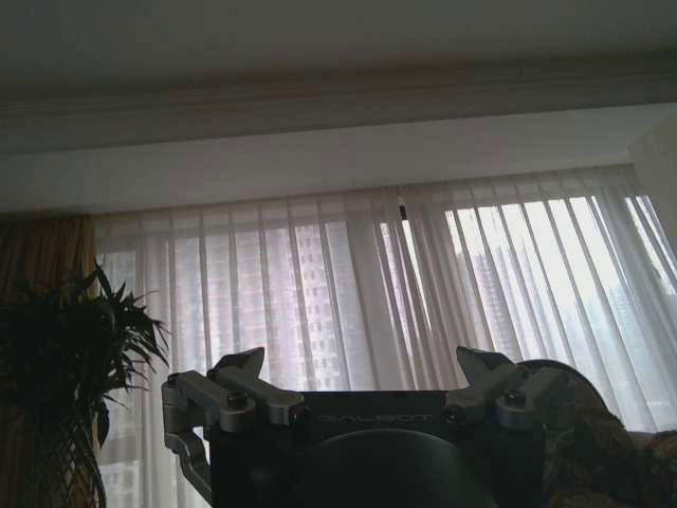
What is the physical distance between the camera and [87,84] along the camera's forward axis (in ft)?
5.877

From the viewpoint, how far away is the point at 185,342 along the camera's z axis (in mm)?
2434

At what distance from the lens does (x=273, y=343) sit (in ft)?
8.041

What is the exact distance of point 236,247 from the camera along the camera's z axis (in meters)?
2.645

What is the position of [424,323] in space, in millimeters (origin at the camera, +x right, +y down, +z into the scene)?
(527, 400, 2596)

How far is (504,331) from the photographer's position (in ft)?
8.615

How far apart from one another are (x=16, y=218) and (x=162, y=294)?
92.0cm

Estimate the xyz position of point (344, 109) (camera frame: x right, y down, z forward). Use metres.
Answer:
(0.020, -0.707, 1.962)

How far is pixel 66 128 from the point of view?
1814 millimetres

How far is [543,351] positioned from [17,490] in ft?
9.272

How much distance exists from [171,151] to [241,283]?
927 mm

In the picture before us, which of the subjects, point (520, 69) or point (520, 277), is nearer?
point (520, 69)

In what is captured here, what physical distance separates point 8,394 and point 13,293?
97.2cm

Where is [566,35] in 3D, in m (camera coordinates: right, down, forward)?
(1.065, -1.053, 1.939)

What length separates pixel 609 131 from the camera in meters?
2.354

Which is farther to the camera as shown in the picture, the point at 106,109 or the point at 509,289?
the point at 509,289

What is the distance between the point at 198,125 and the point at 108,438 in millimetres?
1731

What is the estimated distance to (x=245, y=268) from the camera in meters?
2.603

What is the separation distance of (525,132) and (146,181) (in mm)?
2042

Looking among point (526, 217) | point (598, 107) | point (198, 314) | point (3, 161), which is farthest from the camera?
point (526, 217)

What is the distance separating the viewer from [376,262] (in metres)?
2.691

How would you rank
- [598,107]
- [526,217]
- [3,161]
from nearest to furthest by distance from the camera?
[3,161] → [598,107] → [526,217]

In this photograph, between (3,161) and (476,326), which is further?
(476,326)
